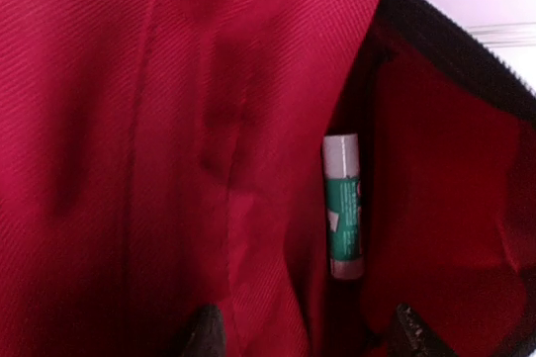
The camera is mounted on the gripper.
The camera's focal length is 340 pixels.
Determine the lateral and vertical displacement of the end effector required to align it with the bag at pixel <174, 53> in the gripper's frame.
A: 0.04 m to the right; 0.07 m up B: 0.04 m to the left; 0.07 m up C: 0.04 m to the right; 0.07 m down D: 0.04 m to the left; 0.07 m down
=> B
